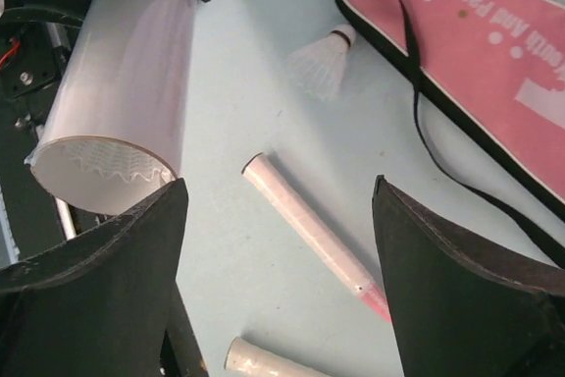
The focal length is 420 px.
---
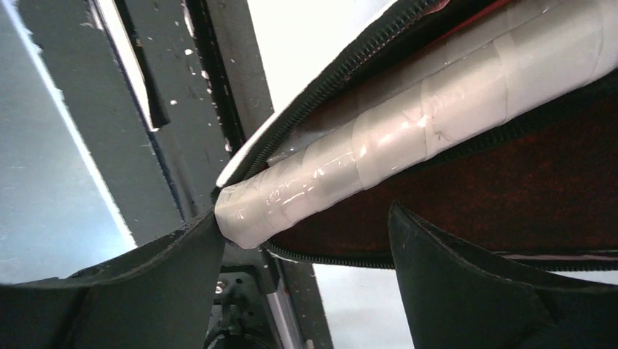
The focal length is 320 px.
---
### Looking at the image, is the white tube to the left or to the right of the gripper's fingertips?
right

